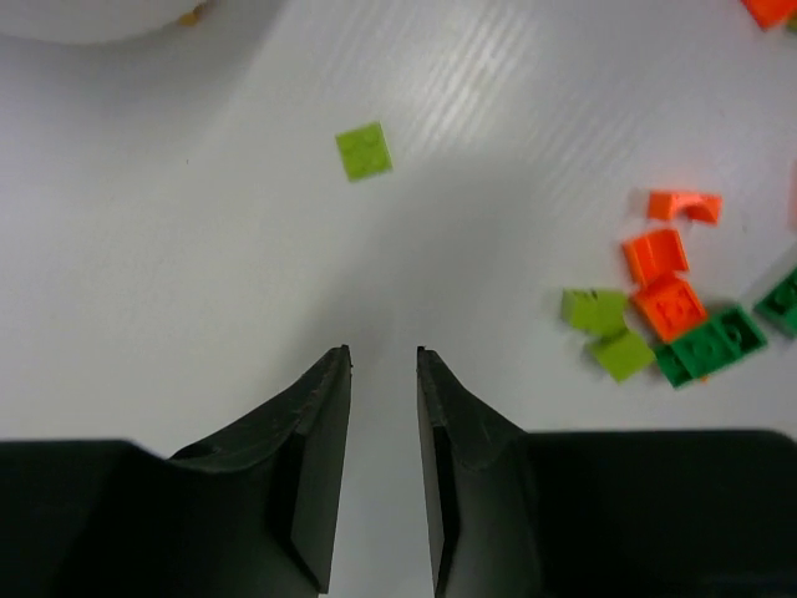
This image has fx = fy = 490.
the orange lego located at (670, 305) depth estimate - 16 cm.
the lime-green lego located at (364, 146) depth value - 17 cm.
